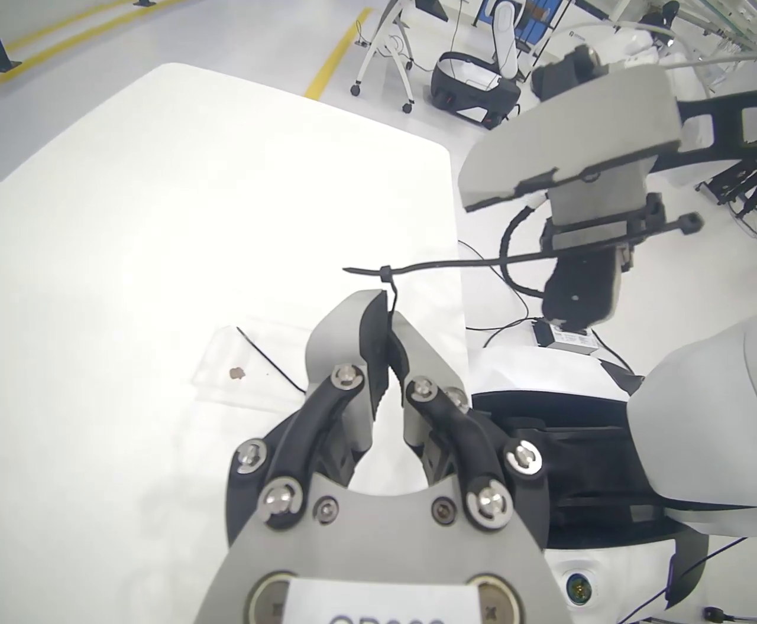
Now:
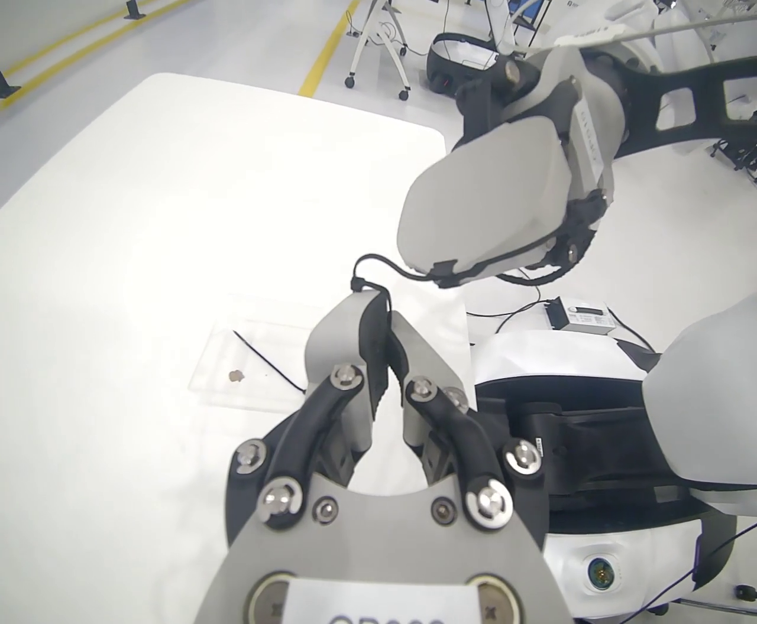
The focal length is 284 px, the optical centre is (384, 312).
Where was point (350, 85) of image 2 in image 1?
[355, 93]
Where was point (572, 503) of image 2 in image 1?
[552, 518]
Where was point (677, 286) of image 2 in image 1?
[658, 312]
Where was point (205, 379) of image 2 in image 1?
[205, 375]
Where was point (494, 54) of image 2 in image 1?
[497, 77]
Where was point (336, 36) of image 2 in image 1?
[344, 44]
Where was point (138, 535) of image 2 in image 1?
[128, 531]
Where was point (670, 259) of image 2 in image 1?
[653, 285]
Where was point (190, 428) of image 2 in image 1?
[187, 424]
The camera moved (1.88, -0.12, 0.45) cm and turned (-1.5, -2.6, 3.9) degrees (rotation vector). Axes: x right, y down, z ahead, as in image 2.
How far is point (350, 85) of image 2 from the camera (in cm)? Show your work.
Same point in image 1: (355, 93)
Lens distortion: too large to triangulate
Depth by eye: about 195.0 cm
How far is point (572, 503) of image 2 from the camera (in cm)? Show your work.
Same point in image 1: (552, 518)
Lens distortion: too large to triangulate
Depth by eye: about 57.4 cm
